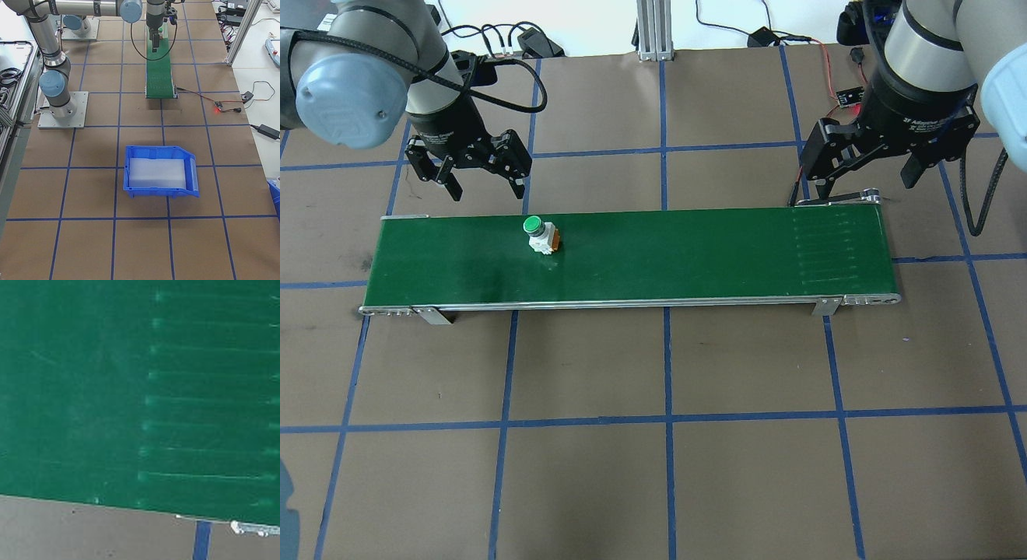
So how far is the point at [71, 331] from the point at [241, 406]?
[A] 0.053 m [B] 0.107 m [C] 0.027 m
[B]

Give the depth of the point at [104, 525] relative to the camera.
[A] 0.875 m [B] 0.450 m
[B]

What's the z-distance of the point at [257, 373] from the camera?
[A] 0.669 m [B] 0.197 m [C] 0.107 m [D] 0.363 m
[D]

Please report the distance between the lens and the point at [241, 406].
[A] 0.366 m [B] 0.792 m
[A]

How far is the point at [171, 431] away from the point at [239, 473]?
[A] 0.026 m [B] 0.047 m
[B]

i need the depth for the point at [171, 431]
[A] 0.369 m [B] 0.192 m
[A]

